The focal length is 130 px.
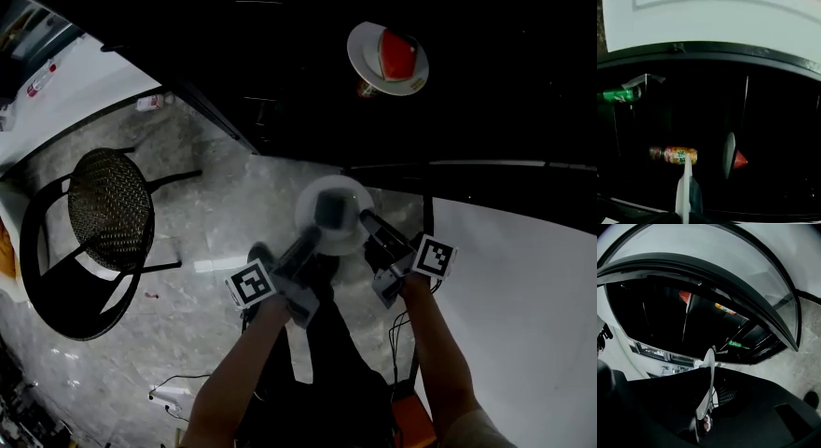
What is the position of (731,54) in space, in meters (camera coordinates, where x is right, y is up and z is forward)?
(0.039, 0.095, 0.222)

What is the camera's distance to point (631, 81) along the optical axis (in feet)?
0.880

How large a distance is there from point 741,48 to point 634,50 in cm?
18.4

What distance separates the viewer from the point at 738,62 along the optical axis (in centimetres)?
22.4

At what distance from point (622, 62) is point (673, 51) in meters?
0.101

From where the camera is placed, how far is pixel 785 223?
0.238 meters

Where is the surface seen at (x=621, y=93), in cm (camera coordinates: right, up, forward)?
(-24.9, 6.9, 33.5)

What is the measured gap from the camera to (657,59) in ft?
0.720

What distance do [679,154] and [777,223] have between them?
34.3 centimetres

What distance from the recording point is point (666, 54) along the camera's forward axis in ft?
0.718

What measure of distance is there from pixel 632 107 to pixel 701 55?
423mm

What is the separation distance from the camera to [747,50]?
221 millimetres

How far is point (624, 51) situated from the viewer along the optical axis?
0.708 ft

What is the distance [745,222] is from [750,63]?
1.094 ft

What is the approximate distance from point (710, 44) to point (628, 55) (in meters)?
0.145

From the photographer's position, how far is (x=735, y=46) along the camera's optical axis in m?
0.221

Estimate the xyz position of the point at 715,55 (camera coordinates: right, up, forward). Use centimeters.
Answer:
(1.3, 9.4, 22.1)

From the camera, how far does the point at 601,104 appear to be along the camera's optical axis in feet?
1.257
